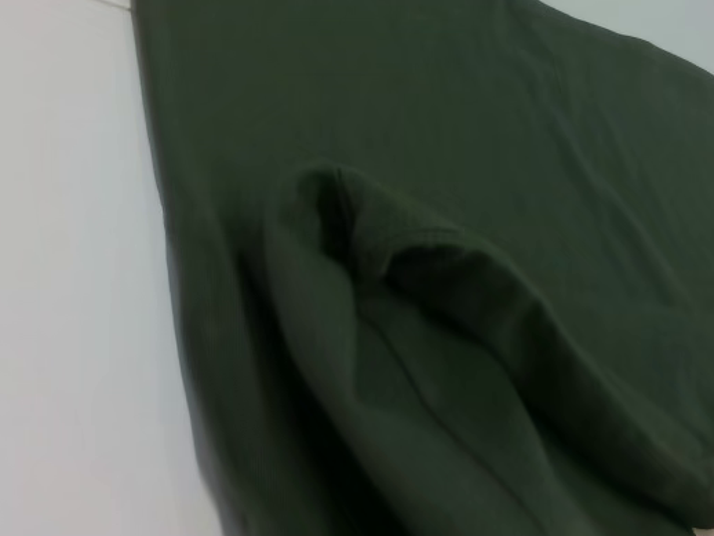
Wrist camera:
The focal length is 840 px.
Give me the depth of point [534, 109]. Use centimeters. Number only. 44.5
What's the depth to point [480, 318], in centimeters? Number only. 29.7
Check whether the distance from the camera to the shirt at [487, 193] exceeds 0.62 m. no
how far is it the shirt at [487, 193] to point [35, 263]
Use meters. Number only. 0.203
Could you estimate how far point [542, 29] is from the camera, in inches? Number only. 20.4
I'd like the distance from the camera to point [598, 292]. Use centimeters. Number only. 36.7
